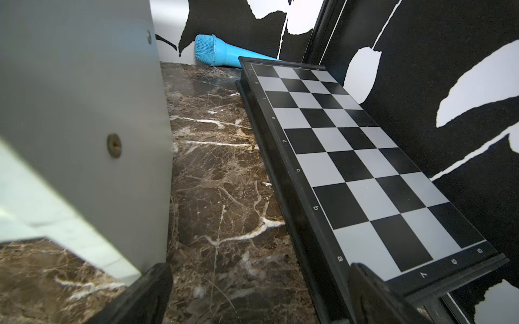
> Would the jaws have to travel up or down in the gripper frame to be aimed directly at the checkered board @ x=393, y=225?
down
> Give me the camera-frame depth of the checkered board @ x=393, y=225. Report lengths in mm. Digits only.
165
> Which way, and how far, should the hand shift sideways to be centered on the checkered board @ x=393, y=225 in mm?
right 123
